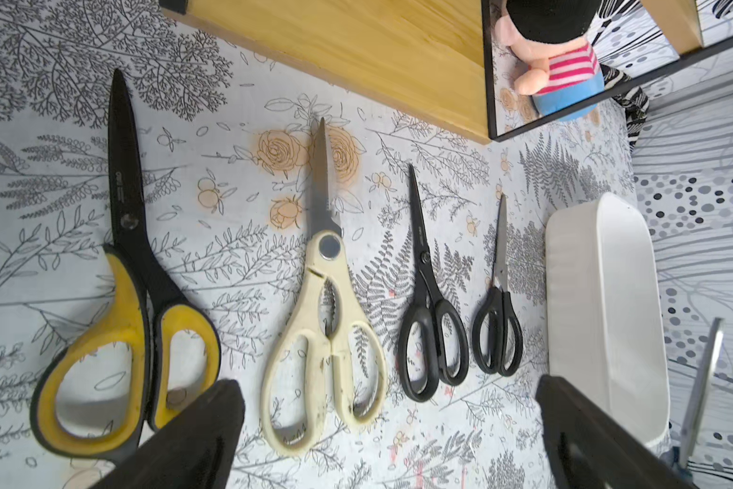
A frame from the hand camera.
Q1. Along the direction of approach, how far does the black scissors at column 426, row 312 lie ahead of the tips?
A. 128 mm
B. 75 mm
C. 220 mm
A1. A

Q2. Please report the left/right offset of the black scissors at column 426, row 312 from the gripper.
A. 35 mm left
B. 35 mm right
A2. B

